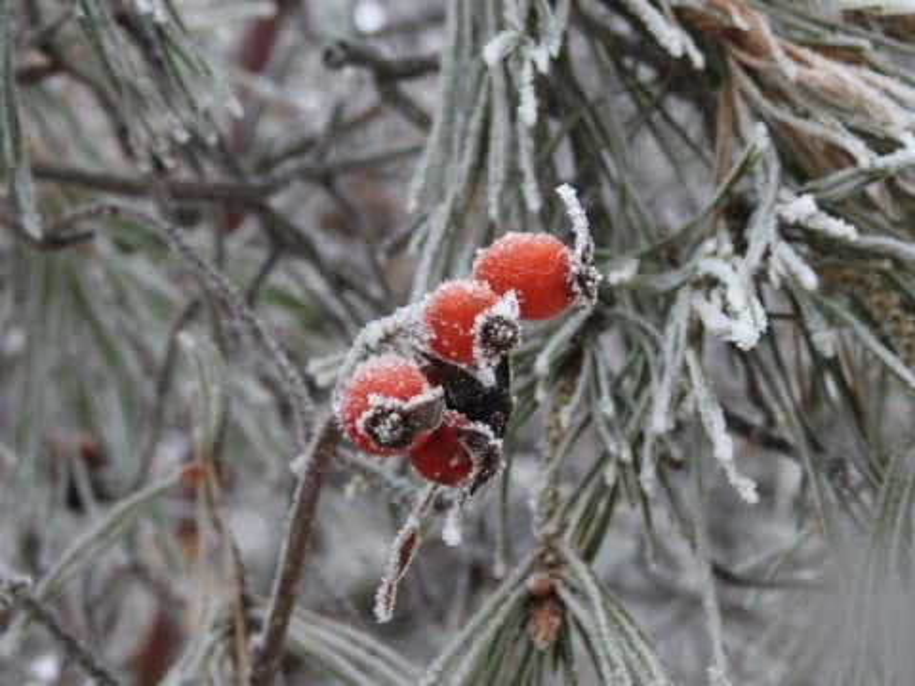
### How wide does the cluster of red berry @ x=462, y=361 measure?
Approx. 2 cm.

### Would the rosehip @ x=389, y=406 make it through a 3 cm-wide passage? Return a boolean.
True

